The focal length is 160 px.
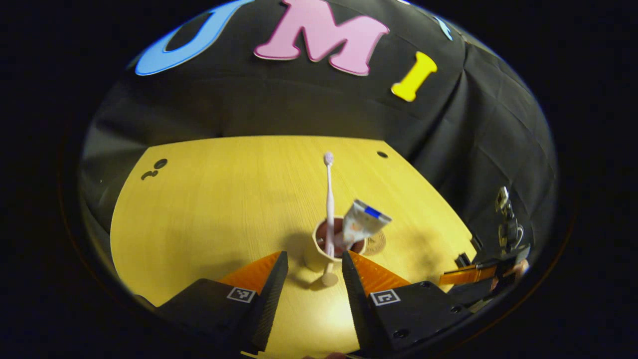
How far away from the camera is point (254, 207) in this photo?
30.1 cm

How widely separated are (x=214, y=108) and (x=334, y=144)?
461mm

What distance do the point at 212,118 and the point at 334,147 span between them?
449 millimetres

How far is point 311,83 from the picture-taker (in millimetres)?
393

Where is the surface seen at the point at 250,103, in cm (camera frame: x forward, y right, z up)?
(39.2, -20.1, 27.1)

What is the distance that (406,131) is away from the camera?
0.711m

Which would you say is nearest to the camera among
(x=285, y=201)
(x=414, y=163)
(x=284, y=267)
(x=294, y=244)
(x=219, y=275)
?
(x=284, y=267)

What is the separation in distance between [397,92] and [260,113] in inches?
20.84

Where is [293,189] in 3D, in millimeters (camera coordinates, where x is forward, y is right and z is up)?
(369, -58, -17)

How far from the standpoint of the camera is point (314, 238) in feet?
0.600

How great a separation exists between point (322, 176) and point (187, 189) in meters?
0.352

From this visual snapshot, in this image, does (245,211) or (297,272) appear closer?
(297,272)

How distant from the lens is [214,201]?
0.279 meters

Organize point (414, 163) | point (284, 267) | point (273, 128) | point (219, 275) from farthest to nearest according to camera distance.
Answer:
1. point (414, 163)
2. point (273, 128)
3. point (219, 275)
4. point (284, 267)

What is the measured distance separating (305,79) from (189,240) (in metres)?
0.530

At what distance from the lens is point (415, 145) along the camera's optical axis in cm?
81.2

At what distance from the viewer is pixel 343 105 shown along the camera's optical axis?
50.0 cm

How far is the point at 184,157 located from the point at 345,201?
0.484m

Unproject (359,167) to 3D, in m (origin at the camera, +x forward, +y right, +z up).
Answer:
(0.515, 0.138, 0.059)

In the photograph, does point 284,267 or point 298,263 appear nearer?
point 284,267

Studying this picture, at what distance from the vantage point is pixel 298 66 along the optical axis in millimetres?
327

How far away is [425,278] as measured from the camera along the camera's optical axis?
0.237 m
